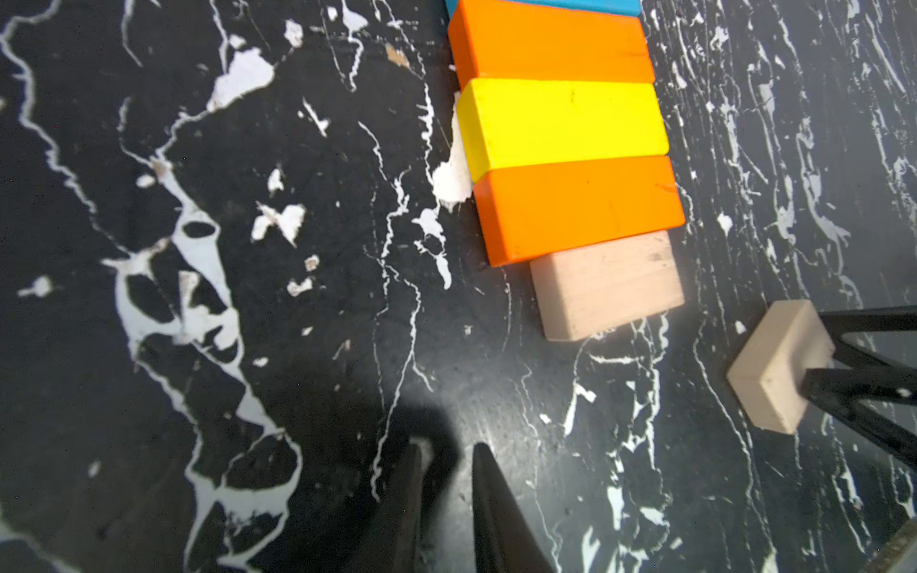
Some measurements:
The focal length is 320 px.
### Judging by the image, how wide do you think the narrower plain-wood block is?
About 28 mm.

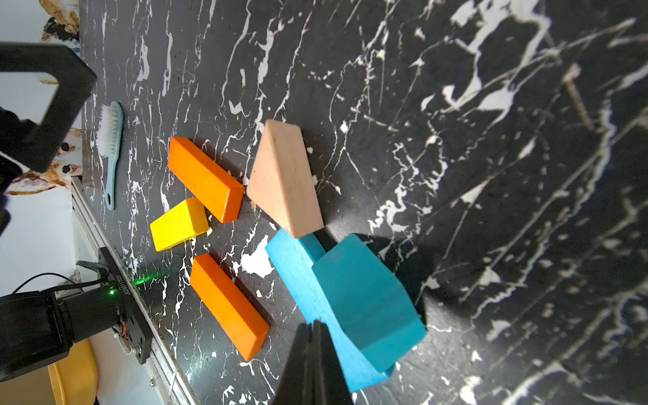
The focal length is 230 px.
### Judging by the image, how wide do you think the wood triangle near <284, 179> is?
About 37 mm.

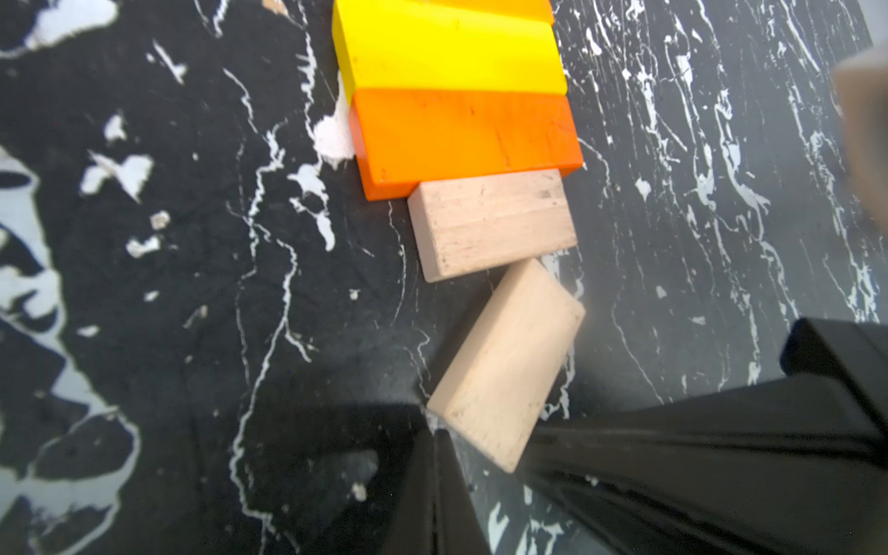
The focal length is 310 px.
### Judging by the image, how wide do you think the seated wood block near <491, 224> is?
About 28 mm.

